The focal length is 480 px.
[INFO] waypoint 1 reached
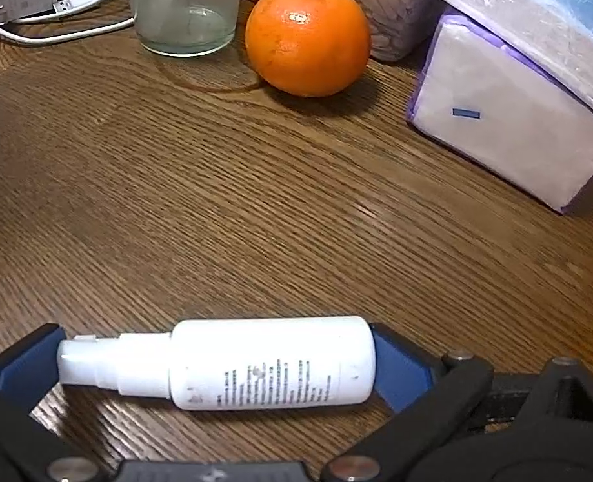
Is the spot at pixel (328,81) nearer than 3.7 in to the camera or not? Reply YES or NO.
NO

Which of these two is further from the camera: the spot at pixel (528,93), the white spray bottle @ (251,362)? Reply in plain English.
The spot at pixel (528,93) is deeper.

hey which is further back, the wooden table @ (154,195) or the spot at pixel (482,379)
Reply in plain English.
It's the wooden table @ (154,195).

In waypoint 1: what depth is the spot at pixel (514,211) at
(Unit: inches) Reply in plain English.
It's 8.7 in away.

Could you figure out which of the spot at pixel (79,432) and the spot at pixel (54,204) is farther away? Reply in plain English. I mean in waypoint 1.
It's the spot at pixel (54,204).

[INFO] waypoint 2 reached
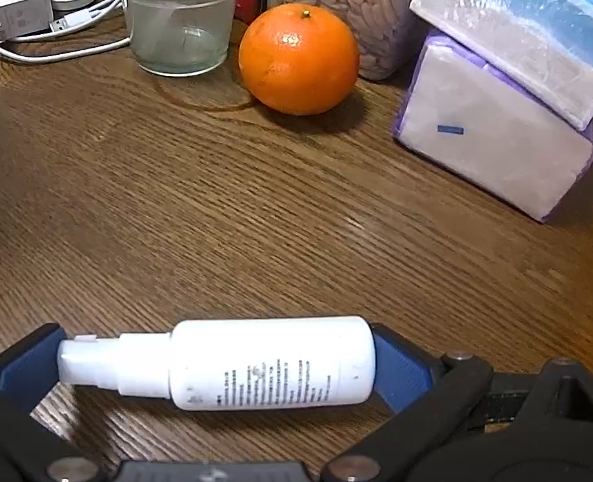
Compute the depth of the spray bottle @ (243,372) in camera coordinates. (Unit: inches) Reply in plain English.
Roughly 5.2 in from the viewpoint.

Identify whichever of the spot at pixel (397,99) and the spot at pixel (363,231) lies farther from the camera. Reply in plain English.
Farther: the spot at pixel (397,99)

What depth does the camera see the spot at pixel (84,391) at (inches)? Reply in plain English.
6.0 in or so.

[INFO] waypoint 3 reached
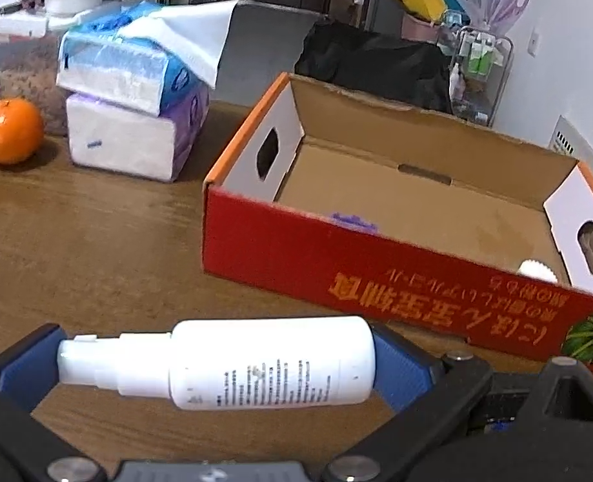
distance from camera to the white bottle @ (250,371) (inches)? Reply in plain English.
It's 5.0 in away.

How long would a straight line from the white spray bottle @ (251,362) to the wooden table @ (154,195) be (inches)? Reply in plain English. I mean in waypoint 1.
It comes to 3.7 in.

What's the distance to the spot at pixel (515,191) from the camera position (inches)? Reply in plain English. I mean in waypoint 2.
About 9.3 in.

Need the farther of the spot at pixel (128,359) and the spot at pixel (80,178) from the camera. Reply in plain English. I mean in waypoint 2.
Farther: the spot at pixel (80,178)

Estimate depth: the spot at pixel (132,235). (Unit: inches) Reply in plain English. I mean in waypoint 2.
Looks like 7.7 in.

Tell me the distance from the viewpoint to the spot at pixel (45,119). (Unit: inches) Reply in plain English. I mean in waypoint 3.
16.3 in from the camera.

